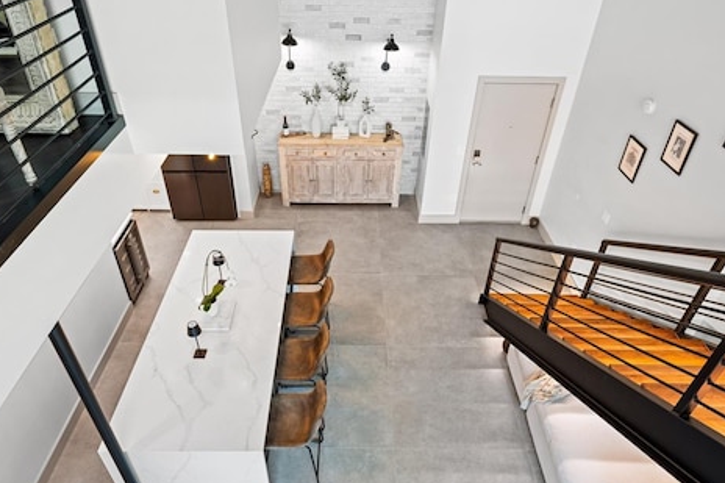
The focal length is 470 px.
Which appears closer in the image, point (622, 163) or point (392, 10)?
point (622, 163)

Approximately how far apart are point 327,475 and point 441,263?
3031mm

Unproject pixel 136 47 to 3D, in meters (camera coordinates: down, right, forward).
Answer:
(-1.11, -1.29, 2.64)

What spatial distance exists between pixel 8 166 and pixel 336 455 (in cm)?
306

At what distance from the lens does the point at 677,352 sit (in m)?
3.32

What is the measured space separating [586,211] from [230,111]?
4.13m

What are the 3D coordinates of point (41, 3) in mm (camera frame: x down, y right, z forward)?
(-1284, -1739, 2489)

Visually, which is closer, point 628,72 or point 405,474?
point 405,474

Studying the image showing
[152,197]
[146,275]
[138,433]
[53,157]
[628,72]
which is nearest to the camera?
[53,157]

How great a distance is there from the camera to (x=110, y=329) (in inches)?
185

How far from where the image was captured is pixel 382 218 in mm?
6740

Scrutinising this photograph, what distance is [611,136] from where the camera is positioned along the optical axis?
486 cm

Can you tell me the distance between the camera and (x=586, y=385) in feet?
8.81

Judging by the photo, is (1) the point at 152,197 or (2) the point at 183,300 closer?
(2) the point at 183,300

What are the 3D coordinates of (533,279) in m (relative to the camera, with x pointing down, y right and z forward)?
(0.46, 2.08, 5.82)

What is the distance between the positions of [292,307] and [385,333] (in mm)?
1056

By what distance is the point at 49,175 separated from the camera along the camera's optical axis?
2266mm

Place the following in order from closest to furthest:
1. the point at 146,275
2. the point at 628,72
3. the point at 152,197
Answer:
the point at 628,72 < the point at 146,275 < the point at 152,197

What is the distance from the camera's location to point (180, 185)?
6.17m

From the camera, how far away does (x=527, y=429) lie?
4.12 metres

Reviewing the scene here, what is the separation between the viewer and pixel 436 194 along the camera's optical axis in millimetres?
6424

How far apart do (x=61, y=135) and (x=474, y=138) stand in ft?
15.1

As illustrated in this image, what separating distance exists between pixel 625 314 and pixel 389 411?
7.73ft
